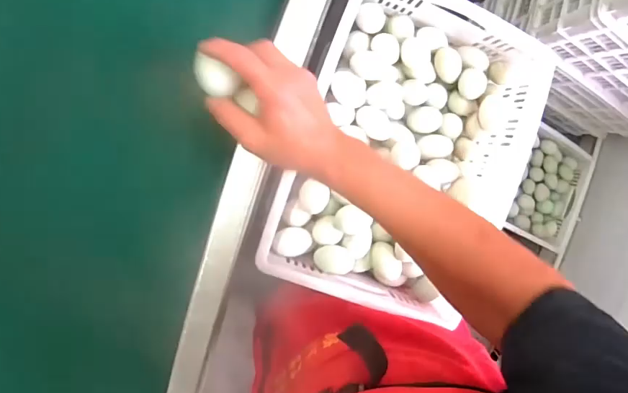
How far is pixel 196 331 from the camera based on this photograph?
1.628ft

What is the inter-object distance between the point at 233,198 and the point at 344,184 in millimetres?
144

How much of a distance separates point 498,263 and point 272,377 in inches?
15.00

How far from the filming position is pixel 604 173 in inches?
45.30

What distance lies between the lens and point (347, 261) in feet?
2.11

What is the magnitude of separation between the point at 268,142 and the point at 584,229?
1153mm

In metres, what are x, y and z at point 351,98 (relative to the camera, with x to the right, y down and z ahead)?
(0.057, -0.151, 0.665)

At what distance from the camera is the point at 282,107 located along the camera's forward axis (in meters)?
0.38

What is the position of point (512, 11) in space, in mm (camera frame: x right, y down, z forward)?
(499, -490, 979)

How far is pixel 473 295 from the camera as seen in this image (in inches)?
14.46

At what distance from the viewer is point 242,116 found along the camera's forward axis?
395mm

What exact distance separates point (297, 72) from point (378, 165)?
0.12m

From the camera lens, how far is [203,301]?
49.3 cm

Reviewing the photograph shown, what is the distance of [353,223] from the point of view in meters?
0.64

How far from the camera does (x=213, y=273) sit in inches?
19.23

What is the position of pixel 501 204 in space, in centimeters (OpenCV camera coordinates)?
(27.5, 0.3, 61.2)
